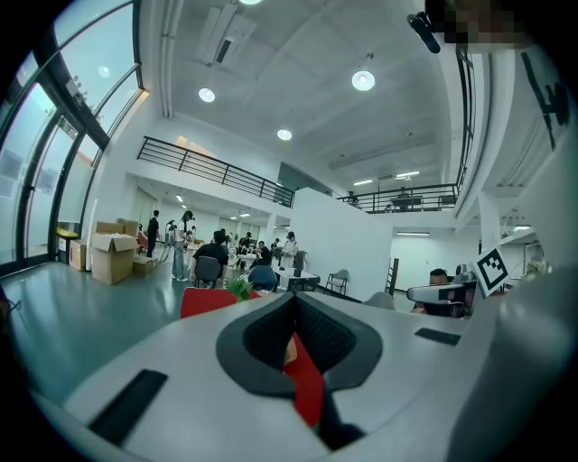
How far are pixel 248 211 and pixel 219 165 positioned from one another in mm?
1987

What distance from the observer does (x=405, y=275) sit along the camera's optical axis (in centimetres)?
390.0

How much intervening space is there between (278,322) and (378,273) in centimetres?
369.9

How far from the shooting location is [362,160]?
5.029m

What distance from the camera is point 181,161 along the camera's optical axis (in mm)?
3195

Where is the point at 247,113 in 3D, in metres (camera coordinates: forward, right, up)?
(3.611, -1.403, 3.809)

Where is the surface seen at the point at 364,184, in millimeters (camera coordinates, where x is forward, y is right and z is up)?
(5967, 3566, 2121)

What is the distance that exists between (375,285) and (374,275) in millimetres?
247

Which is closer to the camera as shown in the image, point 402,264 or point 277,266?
point 277,266

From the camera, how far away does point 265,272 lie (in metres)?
2.076

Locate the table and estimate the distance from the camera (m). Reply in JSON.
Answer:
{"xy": [203, 300], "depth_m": 0.828}

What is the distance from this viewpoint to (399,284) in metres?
3.964

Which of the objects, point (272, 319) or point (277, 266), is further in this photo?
point (277, 266)

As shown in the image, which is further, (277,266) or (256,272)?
(277,266)

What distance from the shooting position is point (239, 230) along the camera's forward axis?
19.146ft

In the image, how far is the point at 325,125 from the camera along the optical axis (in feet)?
13.033

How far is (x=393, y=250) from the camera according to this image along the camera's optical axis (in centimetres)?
439.6

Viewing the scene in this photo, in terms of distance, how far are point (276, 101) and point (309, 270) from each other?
536.9cm
